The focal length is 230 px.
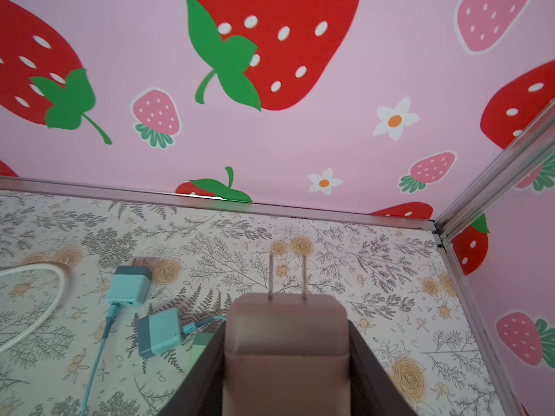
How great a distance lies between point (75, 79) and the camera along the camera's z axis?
31.9cm

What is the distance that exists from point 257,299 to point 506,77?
39.4cm

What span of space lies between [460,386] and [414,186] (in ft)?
0.927

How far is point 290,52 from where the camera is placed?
275 millimetres

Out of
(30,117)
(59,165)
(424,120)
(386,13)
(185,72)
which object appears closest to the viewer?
(386,13)

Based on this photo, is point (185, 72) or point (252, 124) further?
point (252, 124)

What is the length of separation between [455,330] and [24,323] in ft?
1.933

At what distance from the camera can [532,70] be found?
265 millimetres

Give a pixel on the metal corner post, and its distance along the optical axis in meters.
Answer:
(534,144), 0.310 meters

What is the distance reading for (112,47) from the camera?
28.7cm

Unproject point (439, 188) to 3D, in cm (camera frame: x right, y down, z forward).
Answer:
(30.1, -3.5, 41.8)

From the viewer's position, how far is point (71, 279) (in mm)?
346

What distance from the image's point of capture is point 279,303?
8.0cm

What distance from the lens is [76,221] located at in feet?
1.311

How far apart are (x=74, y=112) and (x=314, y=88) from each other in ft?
1.159

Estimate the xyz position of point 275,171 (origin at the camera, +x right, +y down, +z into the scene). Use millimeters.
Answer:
(-2, -61, 412)

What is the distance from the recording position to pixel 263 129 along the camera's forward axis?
0.353m

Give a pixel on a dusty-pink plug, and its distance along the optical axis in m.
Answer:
(286, 345), 0.076 m

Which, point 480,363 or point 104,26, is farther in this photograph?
point 480,363
